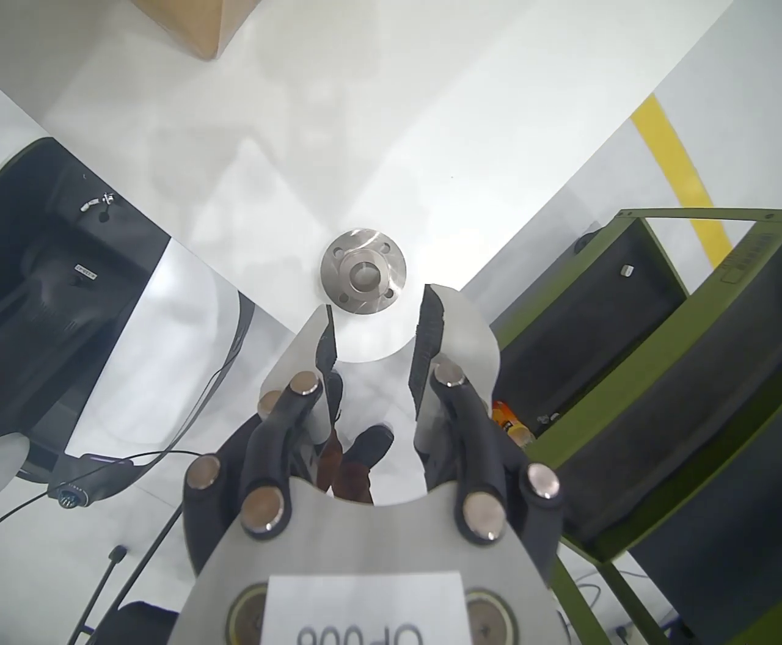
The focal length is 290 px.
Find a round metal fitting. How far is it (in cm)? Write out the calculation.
Location: (362, 267)
Opposite edges: (335, 239), (391, 303)
Span in pixels = sqrt((391 - 335)^2 + (303 - 239)^2) = 85 px
Real span: about 5.6 cm
Depth = focal length * real span / span in pixels = 290 * 5.6 / 85 = 19.1 cm
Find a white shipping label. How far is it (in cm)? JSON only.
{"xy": [411, 608], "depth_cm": 4.5}
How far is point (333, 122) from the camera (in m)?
0.172
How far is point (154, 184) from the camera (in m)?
0.177
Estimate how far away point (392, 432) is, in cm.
96.4
